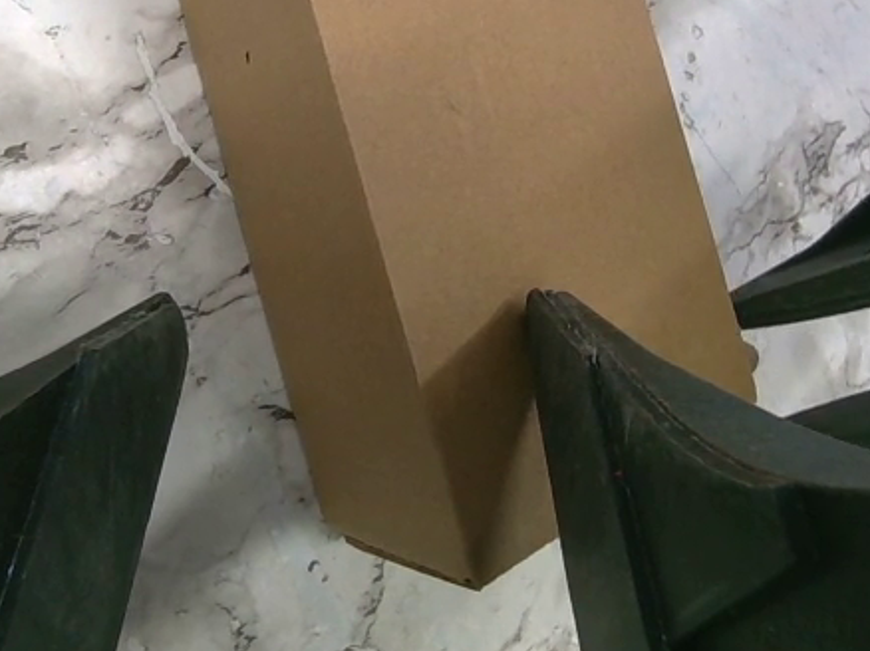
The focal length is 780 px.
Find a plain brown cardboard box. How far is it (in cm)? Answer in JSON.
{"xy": [428, 52], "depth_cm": 14.5}
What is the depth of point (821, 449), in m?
0.075
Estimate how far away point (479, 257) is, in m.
0.144
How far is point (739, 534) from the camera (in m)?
0.062
